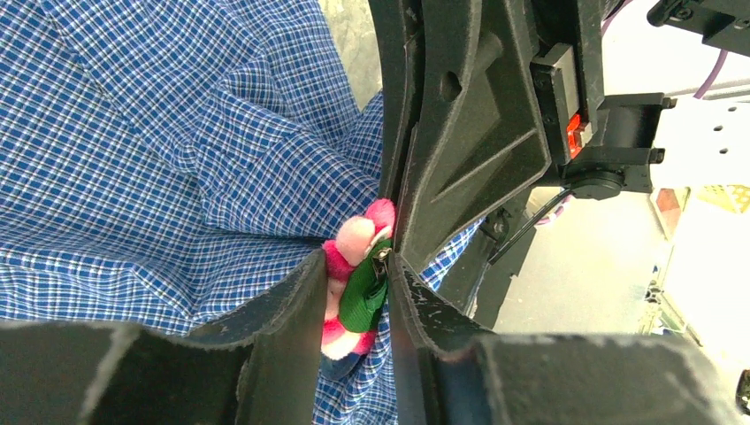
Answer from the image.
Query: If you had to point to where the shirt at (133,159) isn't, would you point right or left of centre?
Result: right
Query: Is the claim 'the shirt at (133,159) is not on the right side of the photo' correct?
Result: yes
